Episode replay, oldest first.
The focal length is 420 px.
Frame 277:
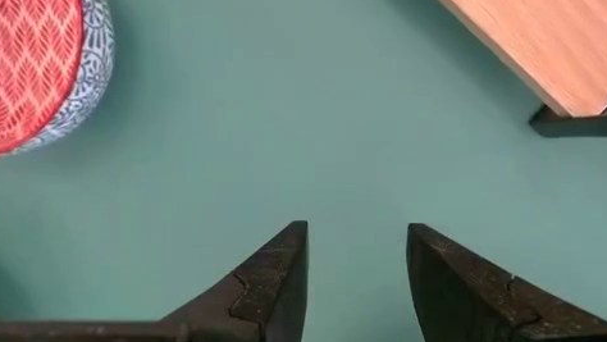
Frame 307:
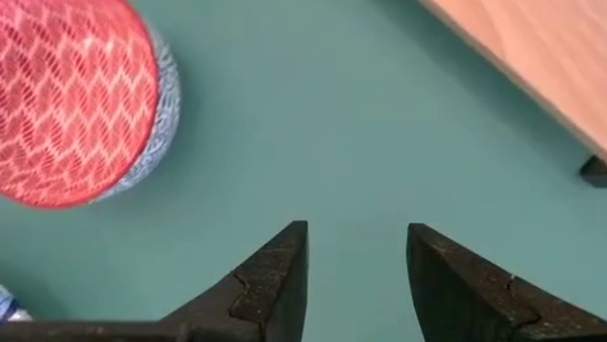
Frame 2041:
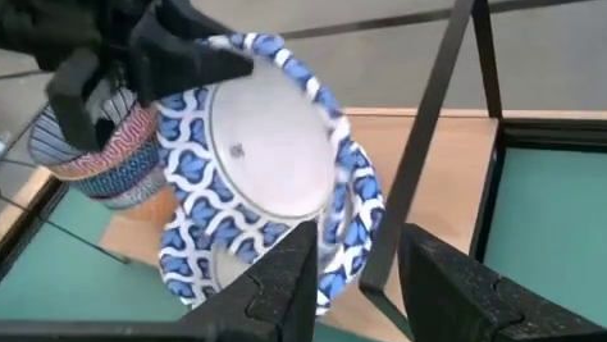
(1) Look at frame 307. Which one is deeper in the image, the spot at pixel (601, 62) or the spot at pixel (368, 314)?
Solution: the spot at pixel (368, 314)
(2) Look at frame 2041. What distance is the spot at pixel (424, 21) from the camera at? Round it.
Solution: 1.86 metres
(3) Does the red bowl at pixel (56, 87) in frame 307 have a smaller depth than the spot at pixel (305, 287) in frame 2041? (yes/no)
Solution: no
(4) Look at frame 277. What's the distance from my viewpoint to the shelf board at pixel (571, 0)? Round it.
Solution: 0.17 metres
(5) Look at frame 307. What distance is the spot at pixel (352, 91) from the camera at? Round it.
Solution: 0.24 metres
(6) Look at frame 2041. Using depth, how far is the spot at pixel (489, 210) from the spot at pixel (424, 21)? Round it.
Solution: 1.72 metres
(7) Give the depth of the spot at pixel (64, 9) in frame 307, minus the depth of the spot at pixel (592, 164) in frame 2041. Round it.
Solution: -0.09 metres
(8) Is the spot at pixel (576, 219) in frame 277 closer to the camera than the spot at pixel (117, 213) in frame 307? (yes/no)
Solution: yes
